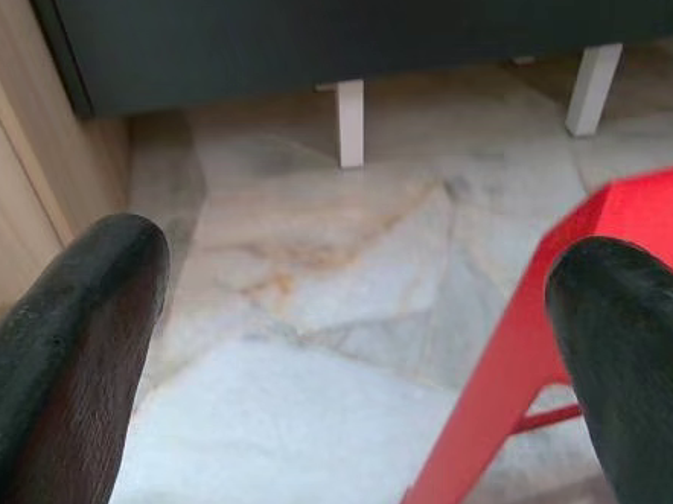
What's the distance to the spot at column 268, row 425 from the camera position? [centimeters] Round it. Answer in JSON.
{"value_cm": 72}
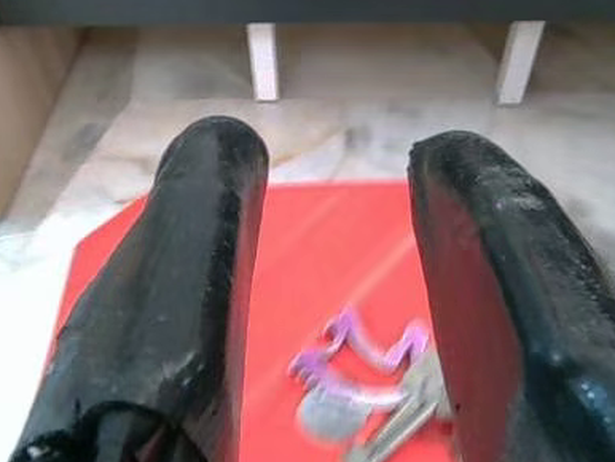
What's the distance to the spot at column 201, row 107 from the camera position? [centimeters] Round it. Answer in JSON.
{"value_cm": 108}
